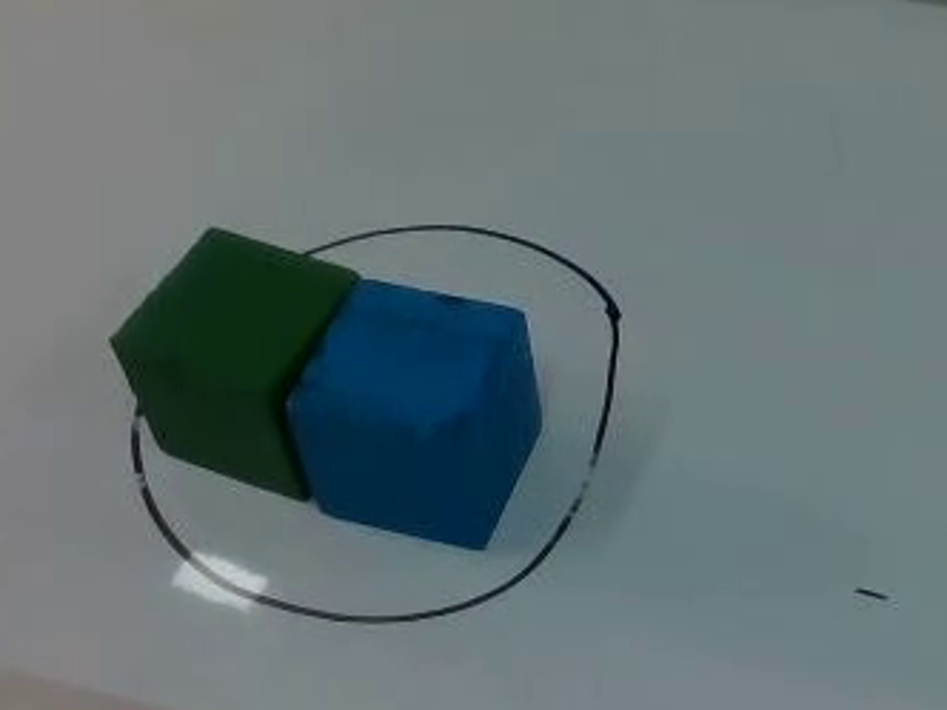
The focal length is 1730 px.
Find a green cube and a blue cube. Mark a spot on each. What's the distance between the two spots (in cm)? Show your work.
Green cube: pixel (215, 349), depth ≈ 47.0 cm
Blue cube: pixel (417, 400), depth ≈ 45.4 cm
Difference in the image plane ≈ 5.9 cm
Depth difference = 47.0 - 45.4 = 1.6 cm
Straight-line distance = √(difference in the image plane² + depth difference²) = √(5.9² + 1.6²) = 6.1 cm
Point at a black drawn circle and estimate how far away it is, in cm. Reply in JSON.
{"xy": [614, 315], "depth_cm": 54.8}
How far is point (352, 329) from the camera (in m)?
0.472
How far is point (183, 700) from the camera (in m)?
0.460
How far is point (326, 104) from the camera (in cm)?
62.3
